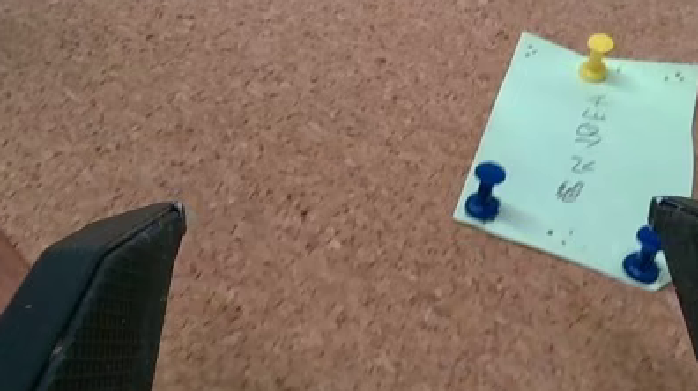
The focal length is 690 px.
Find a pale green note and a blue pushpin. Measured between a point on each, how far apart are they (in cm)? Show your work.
Pale green note: at (587, 152), depth ≈ 18.8 cm
Blue pushpin: at (482, 205), depth ≈ 17.1 cm
Difference across the image ≈ 3.5 cm
Depth difference = 18.8 - 17.1 = 1.7 cm
Total distance = √(difference across the image² + depth difference²) = √(3.5² + 1.7²) = 3.9 cm
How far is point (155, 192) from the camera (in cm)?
17.1
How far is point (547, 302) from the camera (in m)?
0.156
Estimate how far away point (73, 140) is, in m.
0.181
